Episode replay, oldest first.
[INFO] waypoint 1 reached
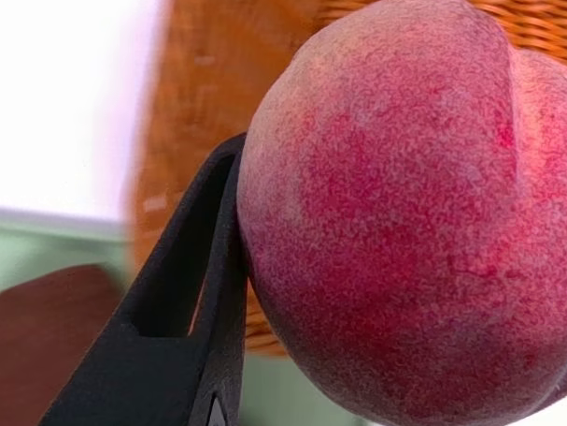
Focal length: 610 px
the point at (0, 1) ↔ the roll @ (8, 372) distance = 8.0 inches
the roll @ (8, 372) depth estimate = 9.1 inches
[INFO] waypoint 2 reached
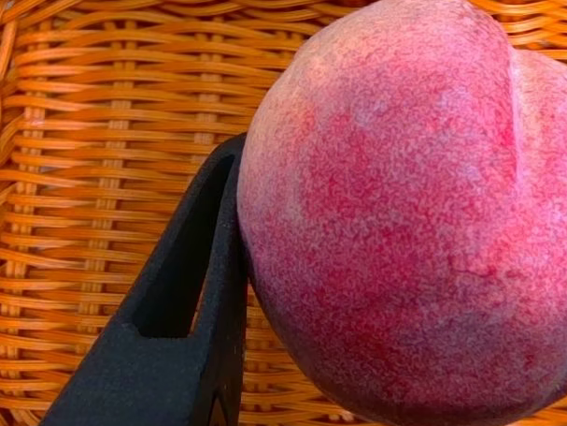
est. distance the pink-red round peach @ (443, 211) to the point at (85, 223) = 5.3 inches
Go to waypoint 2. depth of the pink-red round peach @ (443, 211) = 3.0 inches
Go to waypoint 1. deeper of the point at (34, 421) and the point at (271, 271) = the point at (34, 421)
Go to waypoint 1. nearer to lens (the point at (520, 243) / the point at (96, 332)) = the point at (520, 243)
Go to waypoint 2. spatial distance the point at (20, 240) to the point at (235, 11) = 3.5 inches
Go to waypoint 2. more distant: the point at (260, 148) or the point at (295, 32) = the point at (295, 32)
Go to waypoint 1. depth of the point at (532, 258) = 3.0 inches
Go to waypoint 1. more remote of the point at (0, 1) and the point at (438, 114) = the point at (0, 1)
